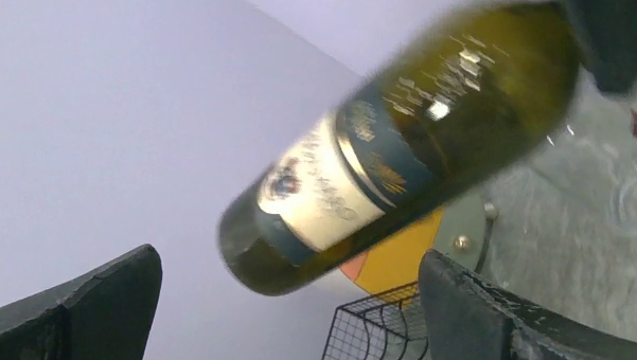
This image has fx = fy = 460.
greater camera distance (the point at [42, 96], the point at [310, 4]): the point at [310, 4]
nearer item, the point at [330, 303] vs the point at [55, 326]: the point at [55, 326]
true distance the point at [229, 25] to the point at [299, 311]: 52 centimeters
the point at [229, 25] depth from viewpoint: 84 centimeters
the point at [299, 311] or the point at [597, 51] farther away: the point at [299, 311]
